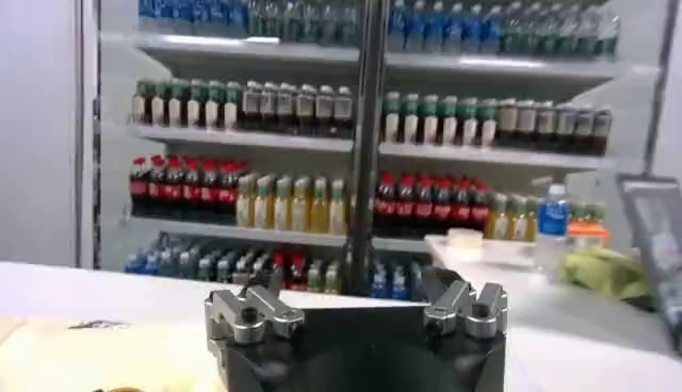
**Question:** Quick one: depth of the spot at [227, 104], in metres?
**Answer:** It's roughly 1.355 m from the lens.

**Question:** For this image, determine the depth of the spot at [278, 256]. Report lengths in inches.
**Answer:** Approximately 55.1 in.

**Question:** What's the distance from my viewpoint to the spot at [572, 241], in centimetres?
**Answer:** Estimated at 92.8 cm.

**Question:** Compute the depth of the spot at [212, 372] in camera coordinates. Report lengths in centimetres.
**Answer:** About 35.4 cm from the camera.

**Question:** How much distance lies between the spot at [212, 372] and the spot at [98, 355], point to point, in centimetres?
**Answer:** Estimated: 12.9 cm.

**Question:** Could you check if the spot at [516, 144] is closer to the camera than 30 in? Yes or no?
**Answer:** No

